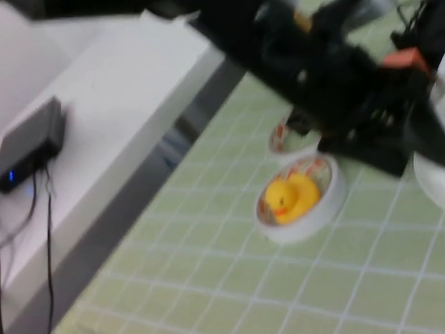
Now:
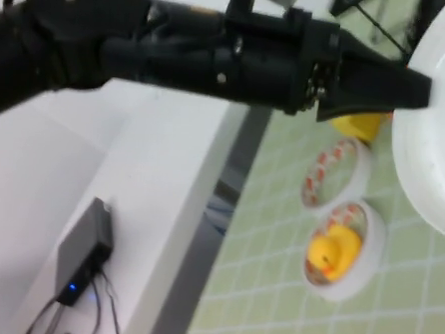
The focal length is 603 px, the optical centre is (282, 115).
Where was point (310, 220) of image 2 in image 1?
[273, 164]
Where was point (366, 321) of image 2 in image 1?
[306, 267]
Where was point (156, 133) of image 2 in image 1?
[132, 50]
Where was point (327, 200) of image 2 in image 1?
[294, 150]
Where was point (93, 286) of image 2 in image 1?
[33, 180]
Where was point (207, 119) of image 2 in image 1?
[189, 48]
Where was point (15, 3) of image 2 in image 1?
moved
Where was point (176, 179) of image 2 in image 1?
[143, 98]
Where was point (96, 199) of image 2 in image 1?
[54, 98]
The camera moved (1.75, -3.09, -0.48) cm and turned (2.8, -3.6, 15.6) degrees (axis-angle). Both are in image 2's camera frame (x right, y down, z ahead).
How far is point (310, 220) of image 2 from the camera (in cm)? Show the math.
In image 1: (273, 164)
Lens distortion: small
Corrected for the turn = (273, 164) rotated by (-2.8, 3.6, -15.6) degrees = (328, 189)
Parallax in y = 189 - 220 = -31 px
Pixels from centre = 189 - 115 = 74 px
Depth = (focal length * move down - pixels from centre * move ahead) / parallax = (603 * (-3.09) - 74 * (-0.48)) / (-31) = (-1863.27 - (-35.52)) / (-31) = -1827.75 / (-31) = 59.0 cm
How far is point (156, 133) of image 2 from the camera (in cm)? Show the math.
In image 1: (132, 50)
Lens distortion: small
Corrected for the turn = (132, 50) rotated by (-2.8, 3.6, -15.6) degrees = (164, 117)
Parallax in y = 117 - 133 = -16 px
Pixels from centre = 117 - 115 = 2 px
Depth = (focal length * move down - pixels from centre * move ahead) / parallax = (603 * (-3.09) - 2 * (-0.48)) / (-16) = (-1863.27 - (-0.96)) / (-16) = -1862.31 / (-16) = 116.4 cm
